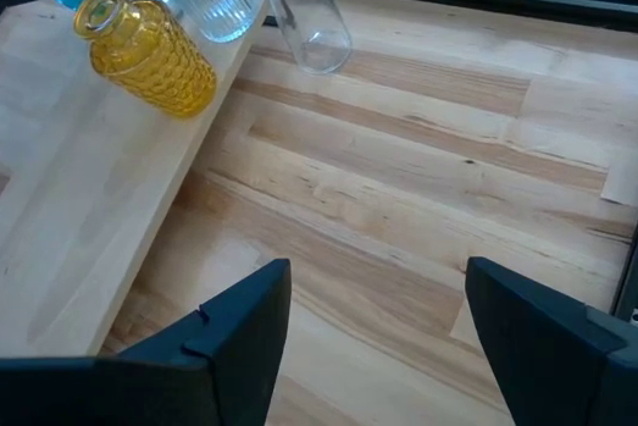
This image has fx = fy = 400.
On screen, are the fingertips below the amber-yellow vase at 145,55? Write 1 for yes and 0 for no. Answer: 1
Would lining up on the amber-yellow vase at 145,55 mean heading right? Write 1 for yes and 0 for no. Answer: 0
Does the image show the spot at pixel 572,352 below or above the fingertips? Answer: below
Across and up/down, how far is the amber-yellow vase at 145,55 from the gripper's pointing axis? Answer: left by 0.159 metres / up by 0.059 metres
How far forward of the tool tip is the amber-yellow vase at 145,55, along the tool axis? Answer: about 0.212 metres
